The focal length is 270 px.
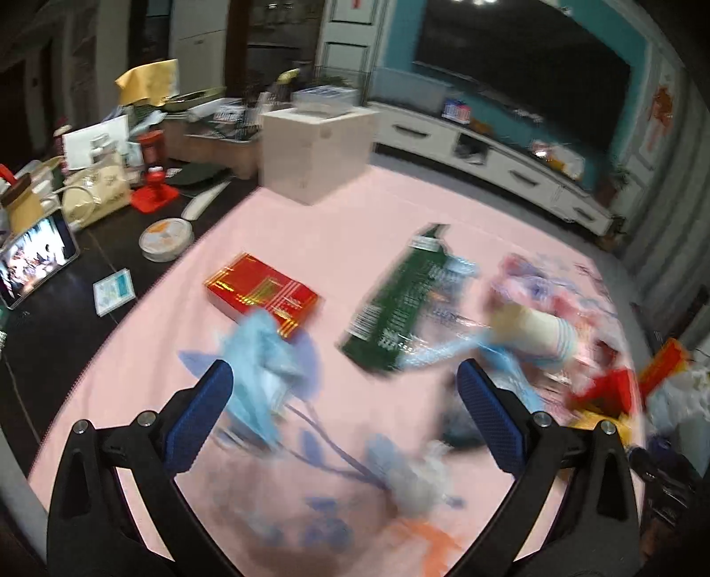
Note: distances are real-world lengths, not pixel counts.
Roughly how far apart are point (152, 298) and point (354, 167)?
36.6 cm

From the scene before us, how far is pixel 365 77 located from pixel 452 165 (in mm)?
914

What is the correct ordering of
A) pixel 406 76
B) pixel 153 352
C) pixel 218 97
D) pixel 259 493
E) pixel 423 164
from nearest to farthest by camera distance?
pixel 259 493
pixel 153 352
pixel 218 97
pixel 406 76
pixel 423 164

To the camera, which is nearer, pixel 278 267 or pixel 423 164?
pixel 278 267

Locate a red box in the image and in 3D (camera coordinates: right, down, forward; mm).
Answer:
(262, 294), at (-70, 8, 228)

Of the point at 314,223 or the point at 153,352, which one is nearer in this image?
the point at 153,352

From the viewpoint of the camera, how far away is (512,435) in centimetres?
6.2

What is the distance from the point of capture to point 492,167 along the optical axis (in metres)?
1.521

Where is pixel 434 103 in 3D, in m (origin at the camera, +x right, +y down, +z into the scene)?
(0.598, -1.201, 1.431)

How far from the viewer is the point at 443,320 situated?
0.240 metres

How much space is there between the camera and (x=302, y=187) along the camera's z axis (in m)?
0.358

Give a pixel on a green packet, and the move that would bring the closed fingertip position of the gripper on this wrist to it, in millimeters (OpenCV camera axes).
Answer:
[399, 306], offset (46, -18, 92)

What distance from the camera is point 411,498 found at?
13.7 cm

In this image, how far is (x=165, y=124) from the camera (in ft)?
1.266

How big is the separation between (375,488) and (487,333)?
0.485 ft

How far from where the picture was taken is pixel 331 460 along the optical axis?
0.165 m

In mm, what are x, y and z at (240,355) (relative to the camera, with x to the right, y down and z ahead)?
(-63, 42, 154)

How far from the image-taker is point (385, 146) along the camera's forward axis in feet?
5.583

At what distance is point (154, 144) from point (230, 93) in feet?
8.391

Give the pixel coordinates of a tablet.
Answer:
(35,266)

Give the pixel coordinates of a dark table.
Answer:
[66, 333]
